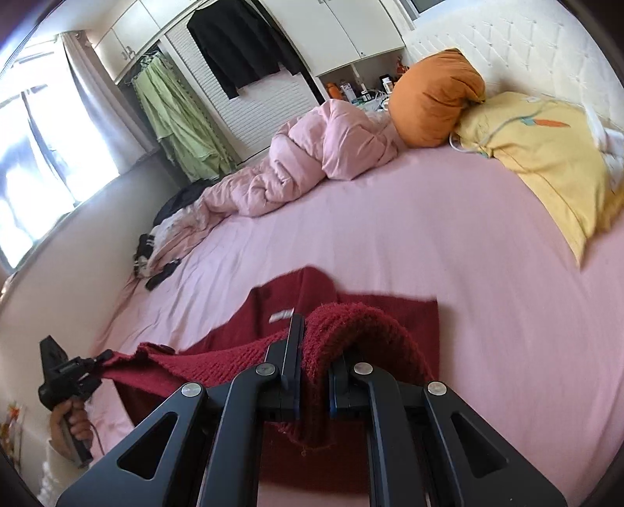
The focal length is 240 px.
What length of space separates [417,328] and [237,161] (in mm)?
1629

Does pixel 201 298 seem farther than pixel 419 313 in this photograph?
Yes

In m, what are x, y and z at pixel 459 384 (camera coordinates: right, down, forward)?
(0.167, 0.138, 0.205)

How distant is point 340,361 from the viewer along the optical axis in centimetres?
8.4

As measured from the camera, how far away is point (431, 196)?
462 mm

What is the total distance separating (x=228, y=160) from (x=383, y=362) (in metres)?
1.634

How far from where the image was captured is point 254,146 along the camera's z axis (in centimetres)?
148.9

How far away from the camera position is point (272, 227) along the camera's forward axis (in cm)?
74.0

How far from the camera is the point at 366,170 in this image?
69.9cm

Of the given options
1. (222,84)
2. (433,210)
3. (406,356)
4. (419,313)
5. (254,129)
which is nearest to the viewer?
(406,356)

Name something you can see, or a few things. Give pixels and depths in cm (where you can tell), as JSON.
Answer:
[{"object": "orange pillow", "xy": [433, 98], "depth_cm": 46.3}, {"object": "pink duvet", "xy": [312, 156], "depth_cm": 73.8}, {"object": "yellow pillow", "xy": [546, 156]}]

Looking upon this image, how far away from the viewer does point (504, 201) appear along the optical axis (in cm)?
33.8

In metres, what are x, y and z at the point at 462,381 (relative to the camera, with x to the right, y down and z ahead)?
(0.171, 0.135, 0.205)

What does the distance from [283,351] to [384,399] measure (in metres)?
0.044

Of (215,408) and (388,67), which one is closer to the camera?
(215,408)

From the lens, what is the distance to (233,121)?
1.352 m

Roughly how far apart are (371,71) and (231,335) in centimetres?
175.9

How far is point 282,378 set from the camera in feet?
0.247
